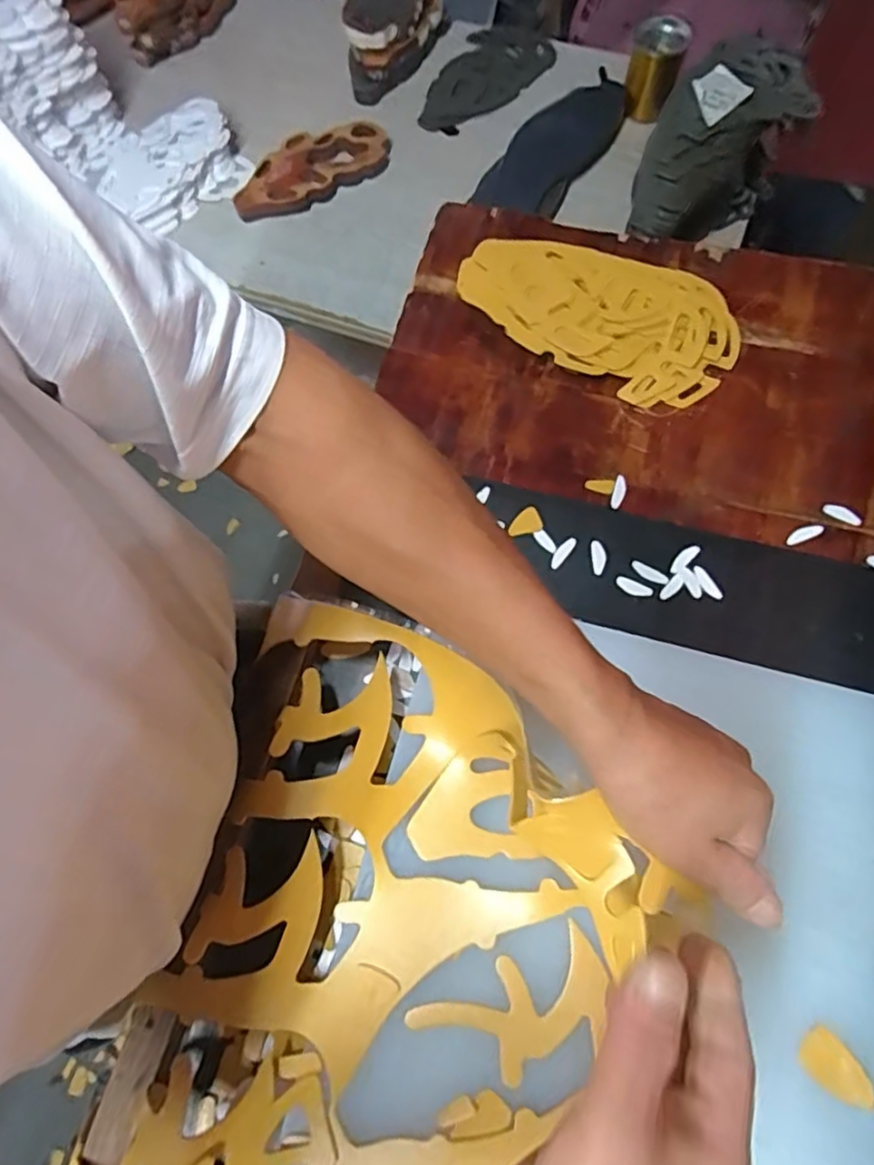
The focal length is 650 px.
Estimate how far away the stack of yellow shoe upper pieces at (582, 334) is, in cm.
62.5
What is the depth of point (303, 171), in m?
0.881
